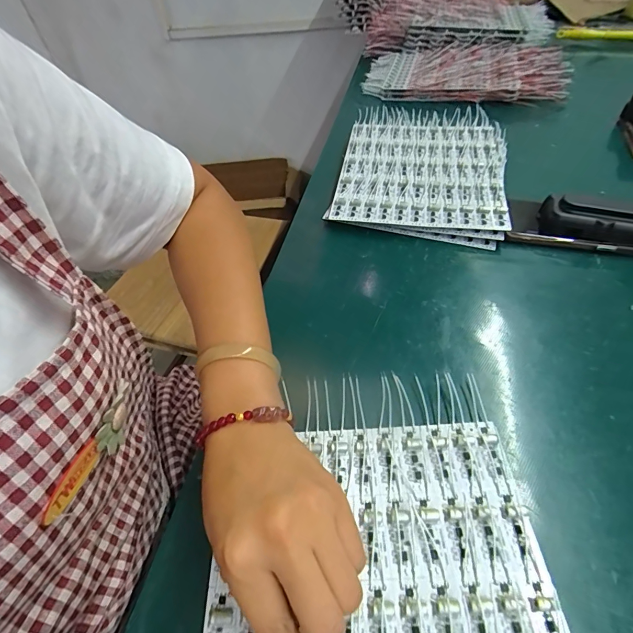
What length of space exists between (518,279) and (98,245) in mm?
376

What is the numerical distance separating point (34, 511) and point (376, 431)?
0.205 m

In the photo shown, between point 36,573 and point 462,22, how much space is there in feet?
3.292

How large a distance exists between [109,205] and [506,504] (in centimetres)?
32.9

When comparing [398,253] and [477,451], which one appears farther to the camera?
[398,253]

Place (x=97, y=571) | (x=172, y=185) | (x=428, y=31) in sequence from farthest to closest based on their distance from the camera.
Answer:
(x=428, y=31) → (x=172, y=185) → (x=97, y=571)

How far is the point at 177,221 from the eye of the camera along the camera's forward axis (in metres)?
0.311

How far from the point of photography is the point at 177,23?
1.280 meters

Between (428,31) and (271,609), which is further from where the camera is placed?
(428,31)

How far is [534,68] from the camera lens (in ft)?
2.177

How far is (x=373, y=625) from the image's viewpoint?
21.2 centimetres

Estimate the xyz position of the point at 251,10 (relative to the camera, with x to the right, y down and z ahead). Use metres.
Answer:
(-0.200, -0.948, 1.182)

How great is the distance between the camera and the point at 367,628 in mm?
211

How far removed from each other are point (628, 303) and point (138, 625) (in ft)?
1.493

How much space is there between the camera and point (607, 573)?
222 millimetres

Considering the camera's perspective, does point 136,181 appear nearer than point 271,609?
No

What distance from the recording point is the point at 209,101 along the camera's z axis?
1483 millimetres

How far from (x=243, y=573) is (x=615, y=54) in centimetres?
106.3

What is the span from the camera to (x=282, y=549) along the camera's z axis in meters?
0.171

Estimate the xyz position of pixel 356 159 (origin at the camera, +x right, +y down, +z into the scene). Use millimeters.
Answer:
(54, -212, 516)

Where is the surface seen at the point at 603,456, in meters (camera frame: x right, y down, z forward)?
(0.199, 0.097, 0.264)

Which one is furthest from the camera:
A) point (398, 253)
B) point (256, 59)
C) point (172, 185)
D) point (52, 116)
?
point (256, 59)

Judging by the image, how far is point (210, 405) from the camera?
0.253 meters
